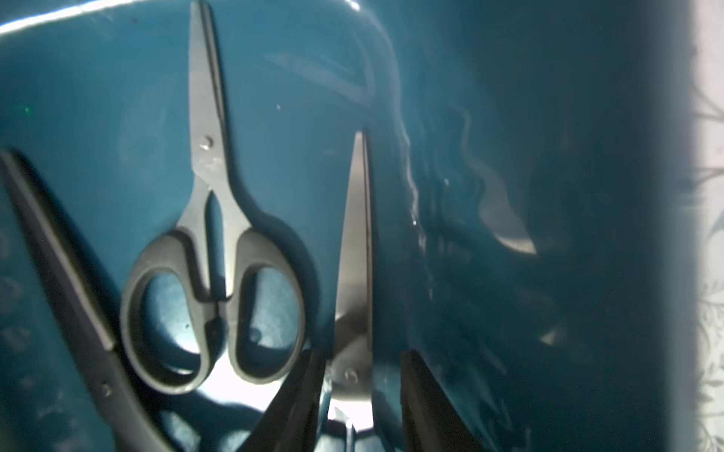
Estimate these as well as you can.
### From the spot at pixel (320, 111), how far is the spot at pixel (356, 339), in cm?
Just about 8.1 cm.

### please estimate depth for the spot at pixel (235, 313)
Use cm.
I'd say 9.6 cm.

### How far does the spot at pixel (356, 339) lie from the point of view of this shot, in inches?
Its depth is about 3.9 in.

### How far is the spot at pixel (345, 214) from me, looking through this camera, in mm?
The camera is 95 mm from the spot at pixel (345, 214).

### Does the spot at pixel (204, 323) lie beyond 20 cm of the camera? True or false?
False

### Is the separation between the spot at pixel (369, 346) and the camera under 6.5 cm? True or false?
False

